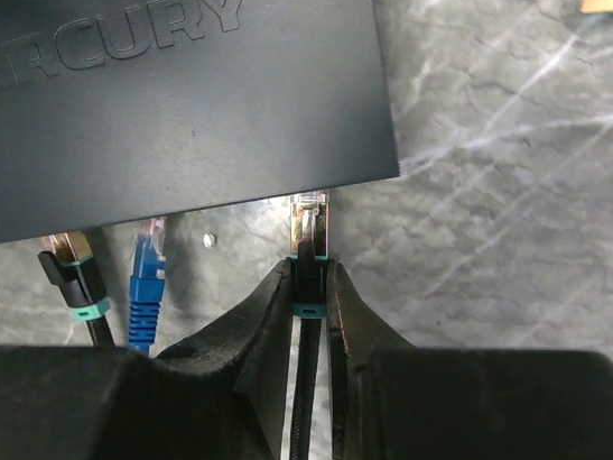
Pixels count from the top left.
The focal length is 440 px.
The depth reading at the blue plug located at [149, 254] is 156 millimetres.
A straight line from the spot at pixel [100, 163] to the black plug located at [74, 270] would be 48 millimetres long.
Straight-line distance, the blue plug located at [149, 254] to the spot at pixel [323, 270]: 63 millimetres.
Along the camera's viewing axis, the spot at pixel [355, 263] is 151 millimetres out.
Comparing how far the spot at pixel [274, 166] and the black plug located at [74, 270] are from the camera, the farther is the black plug located at [74, 270].
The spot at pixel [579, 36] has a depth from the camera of 117 millimetres.
